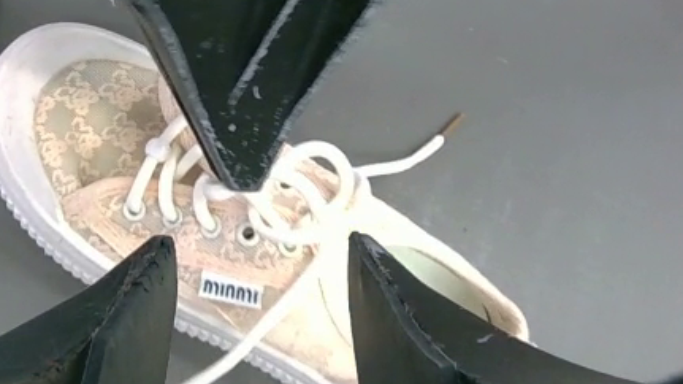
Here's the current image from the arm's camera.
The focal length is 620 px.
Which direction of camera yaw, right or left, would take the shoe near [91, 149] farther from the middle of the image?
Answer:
right
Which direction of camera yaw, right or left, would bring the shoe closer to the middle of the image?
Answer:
left
